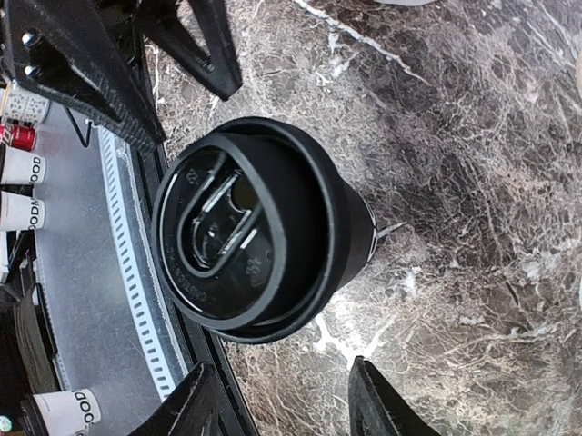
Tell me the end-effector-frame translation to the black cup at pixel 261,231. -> 0.7 centimetres to the left / 4.3 centimetres up / 2.1 centimetres forward
